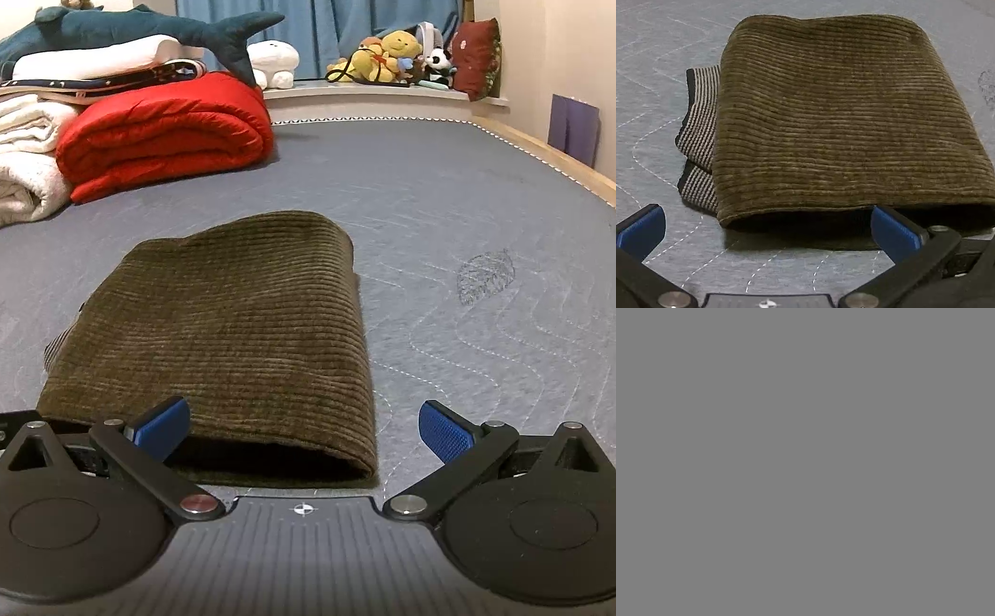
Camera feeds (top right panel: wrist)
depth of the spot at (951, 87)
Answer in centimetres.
From the lens, the spot at (951, 87) is about 33.2 cm away.
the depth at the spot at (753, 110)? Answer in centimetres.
The range from the camera to the spot at (753, 110) is 25.9 cm.
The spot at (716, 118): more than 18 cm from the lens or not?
yes
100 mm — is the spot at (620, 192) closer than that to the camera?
no
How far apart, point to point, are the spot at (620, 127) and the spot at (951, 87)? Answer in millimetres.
The distance separating the spot at (620, 127) and the spot at (951, 87) is roughly 373 mm.
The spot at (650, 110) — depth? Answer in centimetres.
In this image, the depth of the spot at (650, 110) is roughly 32.6 cm.
